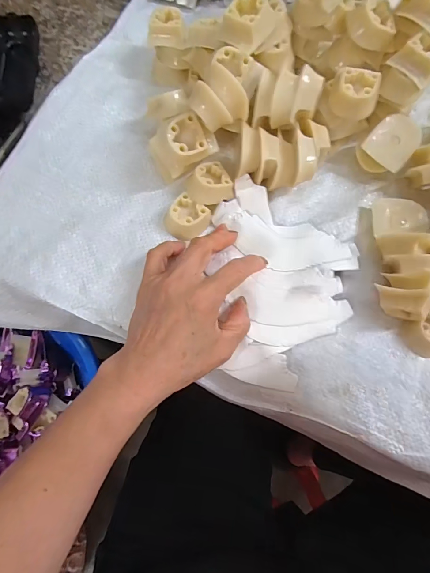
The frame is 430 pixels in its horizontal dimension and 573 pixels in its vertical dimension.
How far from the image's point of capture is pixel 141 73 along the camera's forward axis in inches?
13.80

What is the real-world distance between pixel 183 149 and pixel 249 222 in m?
0.084

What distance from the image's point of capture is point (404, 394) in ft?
0.878

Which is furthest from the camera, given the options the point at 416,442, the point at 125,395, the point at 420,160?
the point at 420,160

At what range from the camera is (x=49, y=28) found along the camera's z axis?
1.237ft

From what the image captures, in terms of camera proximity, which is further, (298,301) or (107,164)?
(107,164)

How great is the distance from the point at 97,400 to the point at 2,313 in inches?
6.08

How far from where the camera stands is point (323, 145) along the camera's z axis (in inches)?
11.25

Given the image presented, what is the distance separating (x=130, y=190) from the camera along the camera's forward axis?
1.043ft

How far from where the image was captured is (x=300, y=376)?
27.2 centimetres

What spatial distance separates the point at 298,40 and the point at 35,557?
0.457 meters

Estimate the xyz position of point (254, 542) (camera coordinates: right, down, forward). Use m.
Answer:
(0.042, 0.271, 0.355)

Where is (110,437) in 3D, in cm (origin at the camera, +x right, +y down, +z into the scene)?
(-7.0, 10.1, 22.4)

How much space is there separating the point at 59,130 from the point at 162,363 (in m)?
0.242

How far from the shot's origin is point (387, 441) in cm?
26.2

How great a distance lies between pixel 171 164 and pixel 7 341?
28.4 cm

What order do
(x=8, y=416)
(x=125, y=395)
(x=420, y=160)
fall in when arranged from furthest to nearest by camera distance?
(x=8, y=416) > (x=420, y=160) > (x=125, y=395)

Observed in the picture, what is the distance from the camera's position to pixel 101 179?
316mm

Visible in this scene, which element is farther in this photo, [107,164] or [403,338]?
[107,164]

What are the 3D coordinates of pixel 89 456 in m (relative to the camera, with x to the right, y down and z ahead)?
(-0.082, 0.111, 0.219)

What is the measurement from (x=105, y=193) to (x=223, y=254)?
0.127m

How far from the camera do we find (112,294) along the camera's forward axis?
286 millimetres
